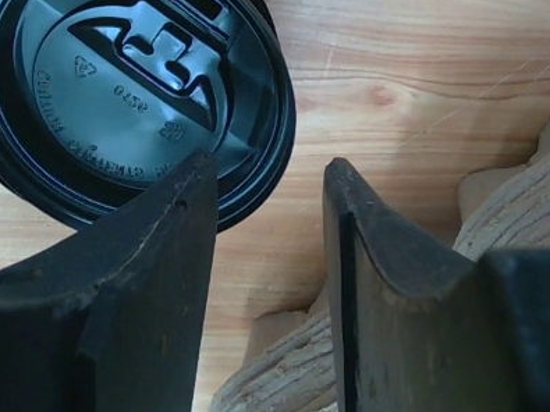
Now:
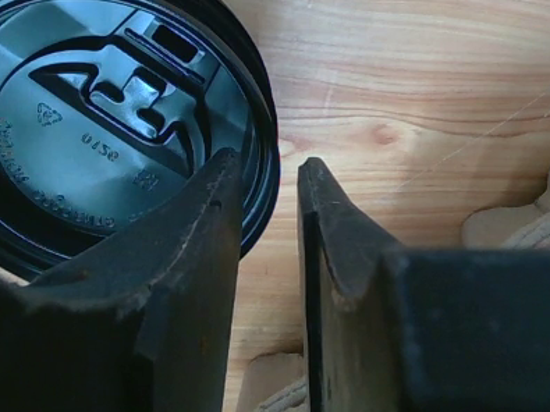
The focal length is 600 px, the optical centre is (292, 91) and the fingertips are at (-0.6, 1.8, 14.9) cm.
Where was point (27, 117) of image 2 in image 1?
[65, 69]
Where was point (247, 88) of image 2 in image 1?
[267, 44]
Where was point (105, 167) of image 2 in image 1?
[135, 118]
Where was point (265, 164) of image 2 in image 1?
[282, 118]
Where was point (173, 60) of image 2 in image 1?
[199, 17]
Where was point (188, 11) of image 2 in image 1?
out of view
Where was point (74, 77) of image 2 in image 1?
[109, 30]
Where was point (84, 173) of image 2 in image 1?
[116, 123]
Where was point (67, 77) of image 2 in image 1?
[103, 30]
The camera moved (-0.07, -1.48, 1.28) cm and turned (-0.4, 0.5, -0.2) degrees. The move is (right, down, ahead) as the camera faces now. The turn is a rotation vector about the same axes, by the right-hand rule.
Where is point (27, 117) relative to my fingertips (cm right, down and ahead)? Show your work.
Same point in image 1: (65, 69)
Lens distortion: small
Without the rotation = (65, 69) rotated by (0.4, -0.5, 0.2) degrees = (59, 64)
Shift in y = 64 - 117 = -53 px
Pixels from centre = 64 - 91 = -27 px
Depth = (focal length × move down - pixels from centre × move ahead) / shift = (600 × (-1.48) - (-27) × 1.28) / (-53) = (-888 - (-34.56)) / (-53) = -853.44 / (-53) = 16.1 cm
Right of the camera = (x - centre x) × depth / focal length = (27 - 292) × 16.1 / 600 = -7.1 cm
Down from the camera = (y - centre y) × depth / focal length = (117 - 91) × 16.1 / 600 = 0.7 cm
Offset = (right, down, depth) - fingertips = (-7.1, 0.7, 16.1) - (-0.6, 1.8, 14.9) = (-6.5, -1.1, 1.2) cm
If I closed now, would that point be between the fingertips? no
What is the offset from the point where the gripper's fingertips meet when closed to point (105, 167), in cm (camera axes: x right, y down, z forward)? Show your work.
Same point in image 1: (135, 118)
Lens distortion: small
Without the rotation = (135, 118) rotated by (0.4, -0.5, 0.2) degrees = (129, 113)
Shift in y = 113 - 167 = -54 px
Pixels from centre = 113 - 91 = 22 px
Depth = (focal length × move down - pixels from centre × move ahead) / shift = (600 × (-1.48) - 22 × 1.28) / (-54) = (-888 - 28.16) / (-54) = -916.16 / (-54) = 17.0 cm
Right of the camera = (x - centre x) × depth / focal length = (105 - 292) × 17.0 / 600 = -5.3 cm
Down from the camera = (y - centre y) × depth / focal length = (167 - 91) × 17.0 / 600 = 2.2 cm
Offset = (right, down, depth) - fingertips = (-5.3, 2.2, 17.0) - (-0.6, 1.8, 14.9) = (-4.7, 0.4, 2.1) cm
If I closed now, would that point be between the fingertips? maybe
